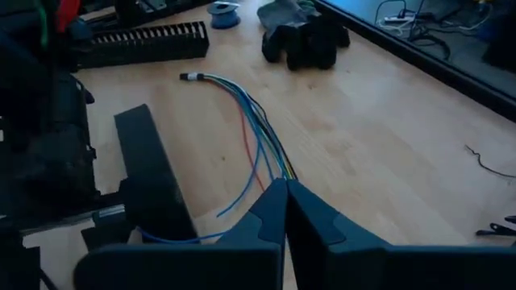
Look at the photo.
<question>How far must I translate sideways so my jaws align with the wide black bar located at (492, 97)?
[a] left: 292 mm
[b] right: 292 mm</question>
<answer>[b]</answer>
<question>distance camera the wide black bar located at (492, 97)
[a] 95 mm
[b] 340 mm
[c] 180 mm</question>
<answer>[b]</answer>
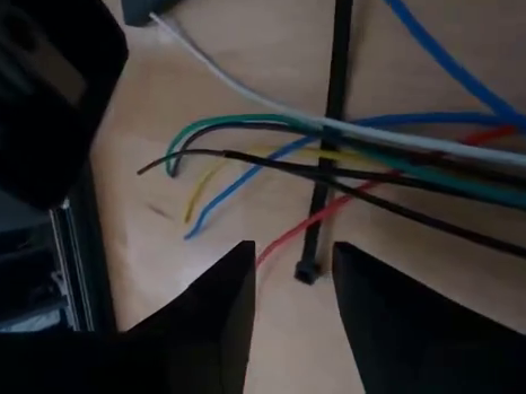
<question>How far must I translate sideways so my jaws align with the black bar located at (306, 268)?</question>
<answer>right: 5 mm</answer>
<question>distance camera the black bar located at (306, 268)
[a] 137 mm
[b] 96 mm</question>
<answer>[a]</answer>
